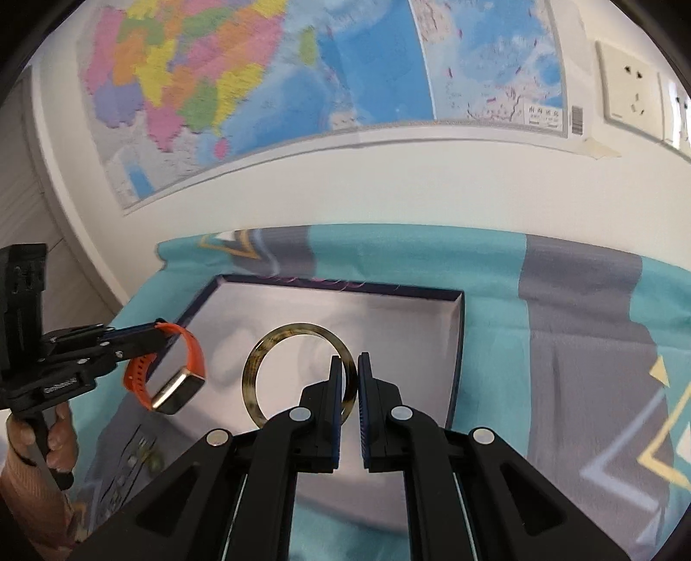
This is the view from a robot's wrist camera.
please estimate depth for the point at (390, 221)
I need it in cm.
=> 28.9
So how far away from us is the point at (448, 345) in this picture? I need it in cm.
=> 20.5
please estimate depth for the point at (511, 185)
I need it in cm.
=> 20.5
